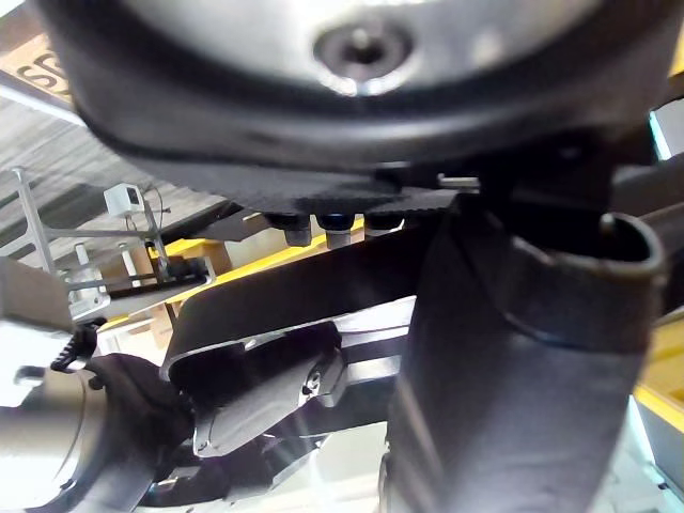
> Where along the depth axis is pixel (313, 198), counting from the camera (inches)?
Looks like 2.8 in.
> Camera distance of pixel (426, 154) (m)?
Depth: 0.053 m.
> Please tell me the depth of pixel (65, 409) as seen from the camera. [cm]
Estimated at 15.2 cm.
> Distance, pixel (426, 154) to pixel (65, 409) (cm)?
I get 20.0 cm.
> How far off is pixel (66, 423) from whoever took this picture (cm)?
Roughly 15.1 cm from the viewpoint.
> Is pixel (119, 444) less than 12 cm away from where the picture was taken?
no
